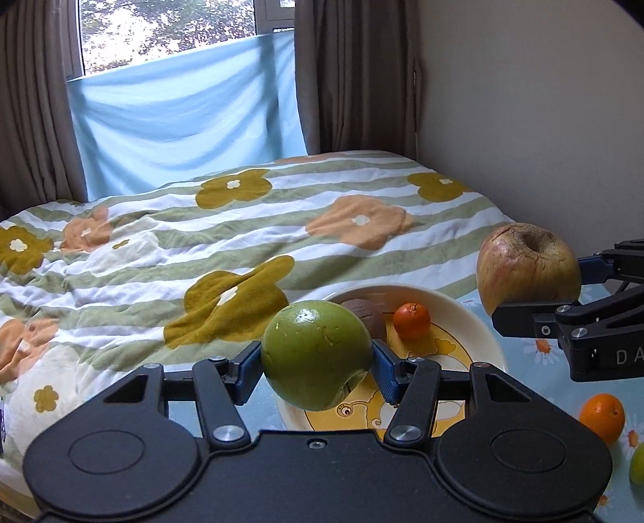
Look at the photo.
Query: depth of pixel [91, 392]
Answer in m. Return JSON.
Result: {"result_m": 0.416}
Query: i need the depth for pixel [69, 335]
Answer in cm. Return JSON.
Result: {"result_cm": 52.5}
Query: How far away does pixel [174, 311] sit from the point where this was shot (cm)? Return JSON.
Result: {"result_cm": 58.7}
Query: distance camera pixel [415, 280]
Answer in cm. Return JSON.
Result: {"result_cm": 61.2}
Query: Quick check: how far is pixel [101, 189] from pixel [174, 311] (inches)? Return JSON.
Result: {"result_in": 43.4}
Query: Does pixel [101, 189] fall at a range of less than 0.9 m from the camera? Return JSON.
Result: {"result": false}
